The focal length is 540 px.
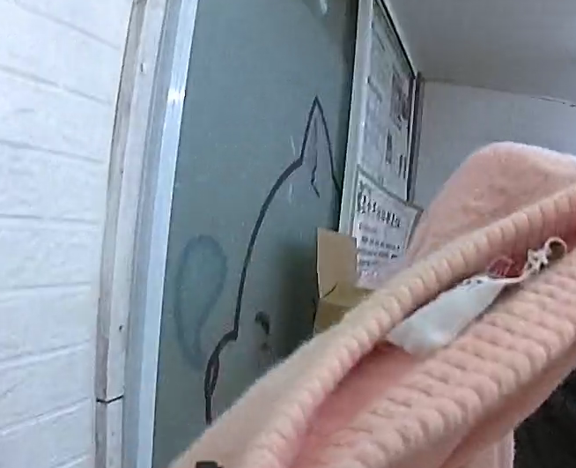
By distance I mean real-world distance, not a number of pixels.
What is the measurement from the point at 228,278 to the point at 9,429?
0.495 meters

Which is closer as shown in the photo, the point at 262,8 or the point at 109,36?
the point at 109,36

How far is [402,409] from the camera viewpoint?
0.093 meters

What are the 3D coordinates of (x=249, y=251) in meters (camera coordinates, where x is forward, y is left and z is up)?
(1.010, 0.071, -0.032)

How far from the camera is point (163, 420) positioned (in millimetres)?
760

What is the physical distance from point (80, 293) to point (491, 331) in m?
0.596

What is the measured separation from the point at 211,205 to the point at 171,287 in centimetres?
16.2

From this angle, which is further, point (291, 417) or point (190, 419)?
point (190, 419)

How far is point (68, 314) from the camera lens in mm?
597

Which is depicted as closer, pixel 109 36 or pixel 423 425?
pixel 423 425

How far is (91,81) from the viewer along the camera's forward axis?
612 mm

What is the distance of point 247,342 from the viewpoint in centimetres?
102.8

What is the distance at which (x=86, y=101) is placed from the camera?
609 mm

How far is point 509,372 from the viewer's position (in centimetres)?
9.3

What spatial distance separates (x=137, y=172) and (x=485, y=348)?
2.121 ft

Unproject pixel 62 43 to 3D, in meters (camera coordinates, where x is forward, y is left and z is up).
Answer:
(0.559, 0.248, 0.229)

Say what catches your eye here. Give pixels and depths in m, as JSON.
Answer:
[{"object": "pink knit sweater", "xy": [416, 408], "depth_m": 0.093}]

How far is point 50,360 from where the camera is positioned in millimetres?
570
